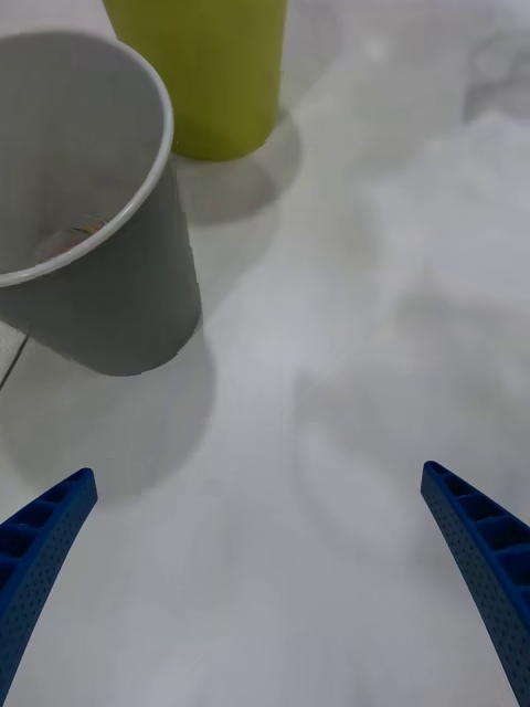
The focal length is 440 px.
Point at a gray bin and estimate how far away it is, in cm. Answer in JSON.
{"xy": [105, 277], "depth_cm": 26.3}
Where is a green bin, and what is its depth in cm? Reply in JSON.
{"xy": [214, 72], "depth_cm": 42.5}
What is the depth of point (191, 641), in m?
0.36
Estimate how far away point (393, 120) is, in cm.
54.6
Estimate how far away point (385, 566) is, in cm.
37.1
